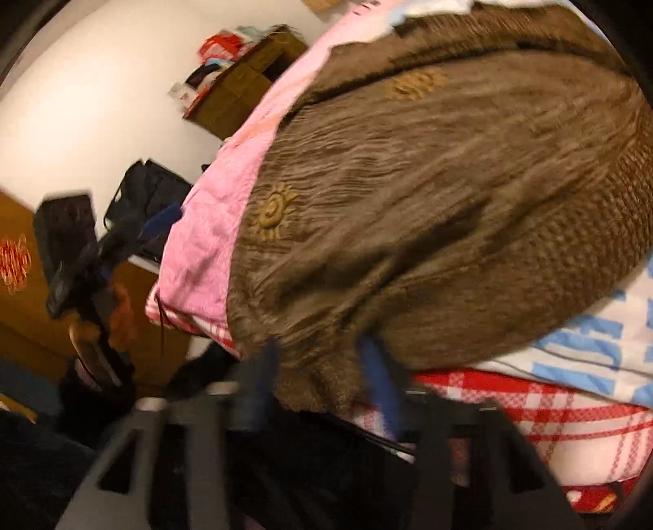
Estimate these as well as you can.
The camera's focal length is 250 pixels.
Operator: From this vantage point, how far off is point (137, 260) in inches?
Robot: 53.8 inches
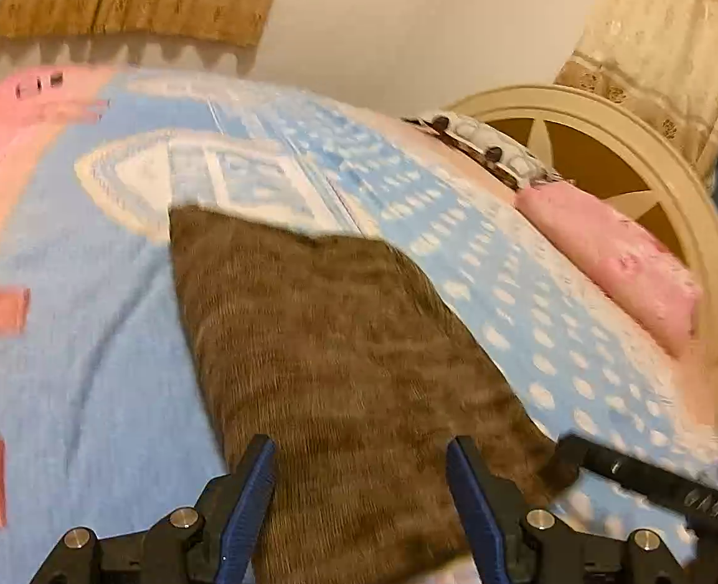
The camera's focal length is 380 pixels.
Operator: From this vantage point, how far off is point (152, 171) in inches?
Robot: 14.9 inches
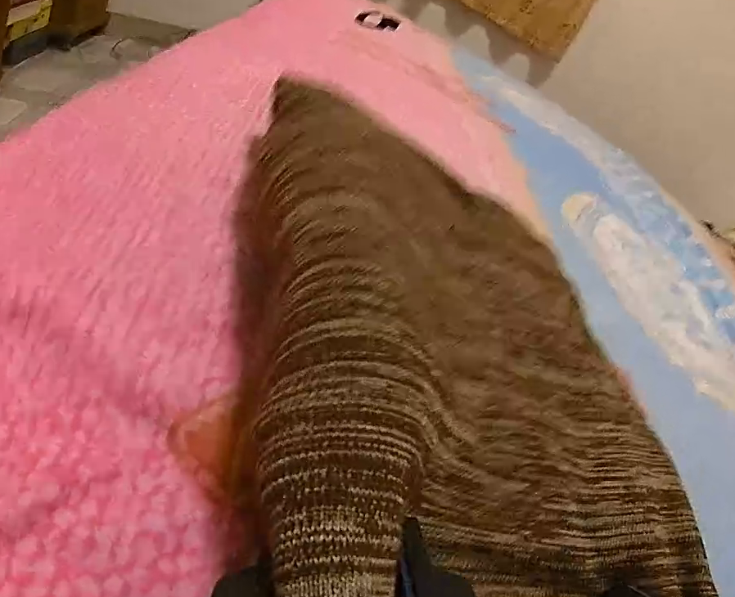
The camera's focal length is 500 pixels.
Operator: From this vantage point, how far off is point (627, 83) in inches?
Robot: 78.0 inches
